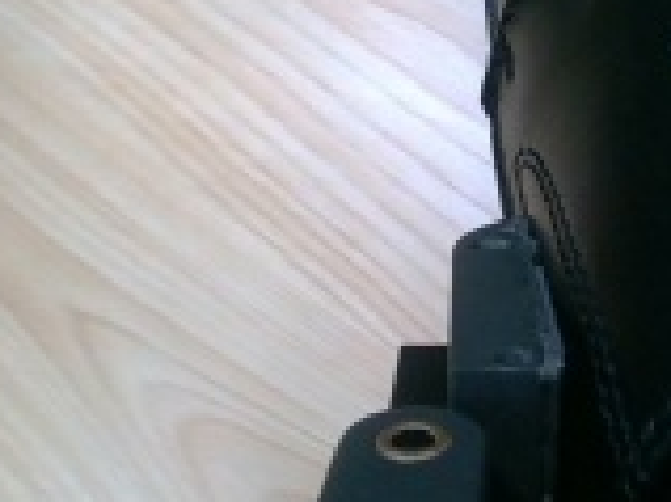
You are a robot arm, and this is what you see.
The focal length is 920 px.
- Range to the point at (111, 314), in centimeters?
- 24.9 cm, roughly.
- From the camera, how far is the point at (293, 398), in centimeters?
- That's 21.8 cm.
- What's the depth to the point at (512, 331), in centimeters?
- I'd say 8.6 cm.
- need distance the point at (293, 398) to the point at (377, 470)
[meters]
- 0.148 m
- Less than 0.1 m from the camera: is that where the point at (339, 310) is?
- No
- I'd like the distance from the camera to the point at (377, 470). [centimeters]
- Its depth is about 7.1 cm.
